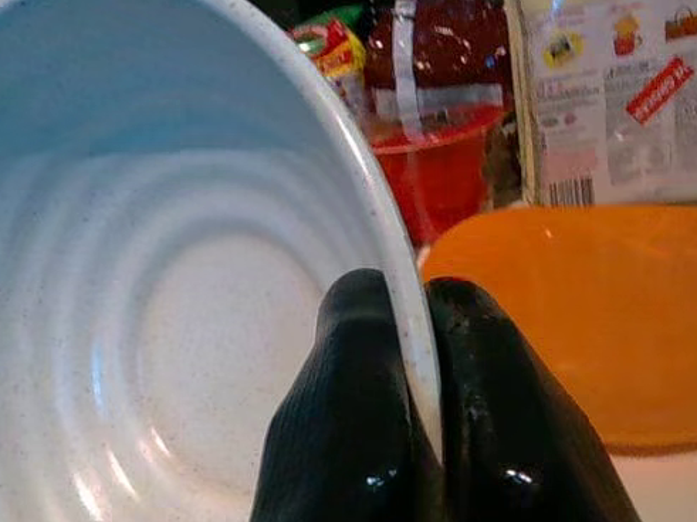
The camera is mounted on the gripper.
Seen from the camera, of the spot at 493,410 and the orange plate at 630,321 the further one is the orange plate at 630,321.
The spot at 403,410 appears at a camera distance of 6.1 centimeters.
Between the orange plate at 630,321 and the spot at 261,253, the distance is 22.8 centimeters.
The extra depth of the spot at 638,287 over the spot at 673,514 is 11.5 centimeters.
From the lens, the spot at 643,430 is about 22.2 centimeters away.
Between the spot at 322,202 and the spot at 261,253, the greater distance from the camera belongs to the spot at 261,253.
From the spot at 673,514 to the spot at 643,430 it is 3.2 centimeters.
